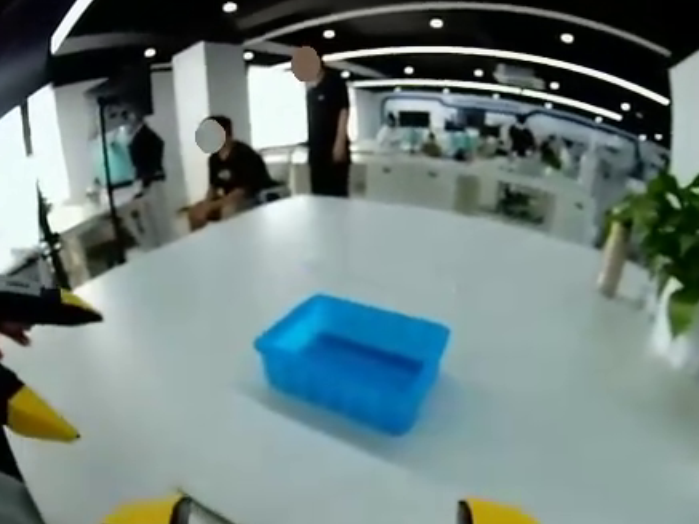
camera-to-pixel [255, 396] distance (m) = 0.31
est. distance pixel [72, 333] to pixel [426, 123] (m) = 5.25
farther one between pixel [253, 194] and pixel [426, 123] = pixel [426, 123]
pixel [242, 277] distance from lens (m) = 0.59
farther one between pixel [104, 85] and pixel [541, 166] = pixel [541, 166]
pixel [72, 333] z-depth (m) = 0.43
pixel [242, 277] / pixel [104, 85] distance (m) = 1.81
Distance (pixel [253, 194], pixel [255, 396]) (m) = 2.10
